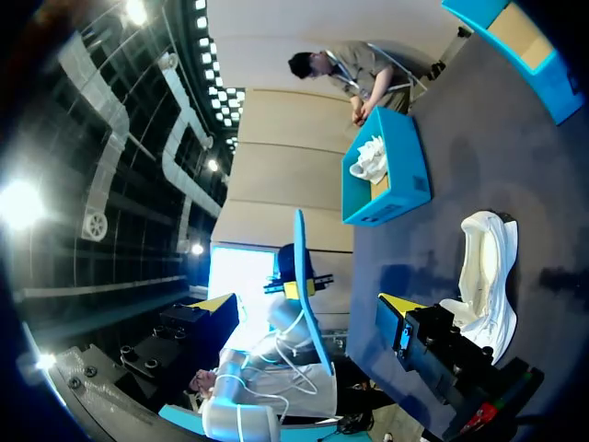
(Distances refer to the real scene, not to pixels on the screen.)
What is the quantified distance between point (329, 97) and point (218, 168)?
479.1cm

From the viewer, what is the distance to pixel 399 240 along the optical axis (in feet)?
1.932

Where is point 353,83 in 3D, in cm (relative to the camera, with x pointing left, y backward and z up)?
(-32.3, -106.1, 99.9)

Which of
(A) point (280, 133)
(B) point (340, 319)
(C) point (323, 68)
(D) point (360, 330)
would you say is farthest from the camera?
(A) point (280, 133)

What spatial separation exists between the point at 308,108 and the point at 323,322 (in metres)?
2.825

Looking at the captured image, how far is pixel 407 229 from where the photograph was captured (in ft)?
1.820

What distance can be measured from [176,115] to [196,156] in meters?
1.580

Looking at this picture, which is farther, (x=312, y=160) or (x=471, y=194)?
(x=312, y=160)

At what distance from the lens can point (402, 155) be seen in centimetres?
45.6

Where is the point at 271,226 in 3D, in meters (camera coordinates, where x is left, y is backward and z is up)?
(0.410, -2.154, -0.008)

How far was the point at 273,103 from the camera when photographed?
226.7 cm

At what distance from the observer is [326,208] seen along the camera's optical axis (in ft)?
8.176

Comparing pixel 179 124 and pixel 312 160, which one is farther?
pixel 179 124

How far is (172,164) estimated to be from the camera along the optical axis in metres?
4.044

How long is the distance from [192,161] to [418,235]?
6.076 metres

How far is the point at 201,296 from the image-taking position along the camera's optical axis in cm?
548.0

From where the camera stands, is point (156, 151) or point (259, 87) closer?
point (259, 87)

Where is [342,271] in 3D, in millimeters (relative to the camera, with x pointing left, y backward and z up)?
(-393, -2109, -501)

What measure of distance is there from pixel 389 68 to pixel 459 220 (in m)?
1.070

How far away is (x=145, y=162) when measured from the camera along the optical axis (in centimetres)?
316.5

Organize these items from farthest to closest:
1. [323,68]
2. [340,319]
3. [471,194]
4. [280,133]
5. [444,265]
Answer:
1. [280,133]
2. [340,319]
3. [323,68]
4. [444,265]
5. [471,194]

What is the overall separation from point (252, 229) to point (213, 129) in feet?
15.824

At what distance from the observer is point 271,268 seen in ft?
6.096
